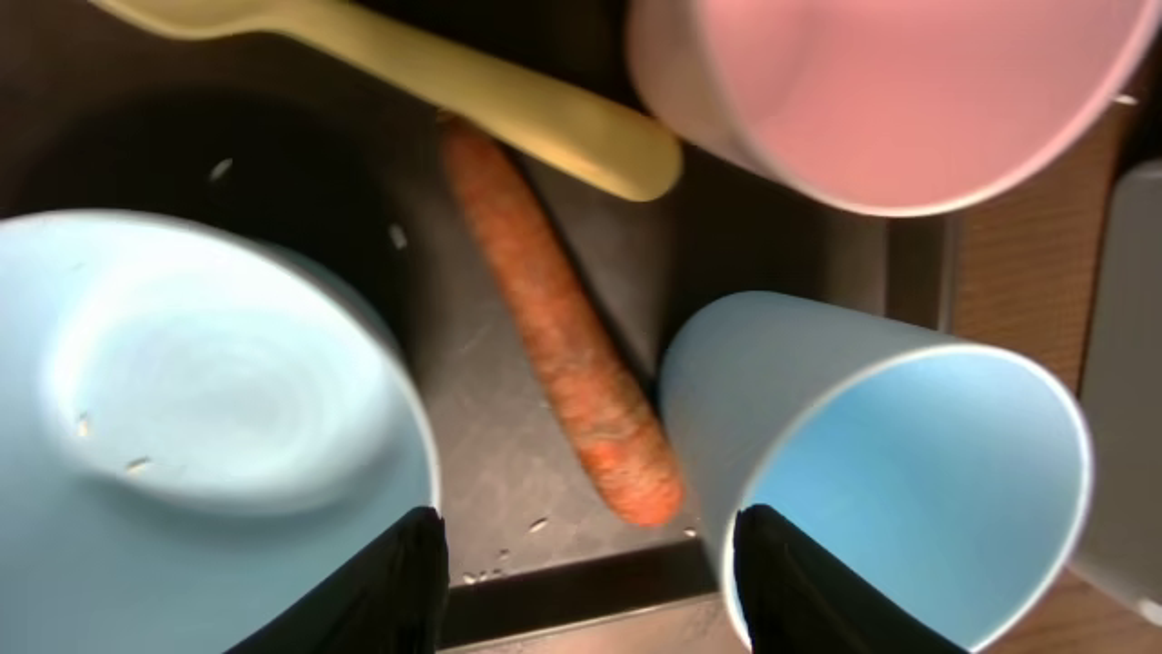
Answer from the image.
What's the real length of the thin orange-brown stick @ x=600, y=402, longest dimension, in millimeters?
126 mm end to end.
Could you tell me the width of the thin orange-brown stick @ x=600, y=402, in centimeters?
The thin orange-brown stick @ x=600, y=402: about 2.0 cm.
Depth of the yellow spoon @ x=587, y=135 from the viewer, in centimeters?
I'd estimate 15.3 cm.
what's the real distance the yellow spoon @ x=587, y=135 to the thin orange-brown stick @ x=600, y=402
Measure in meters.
It comes to 0.071 m.
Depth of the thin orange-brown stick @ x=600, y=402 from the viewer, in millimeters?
Estimated at 160 mm.
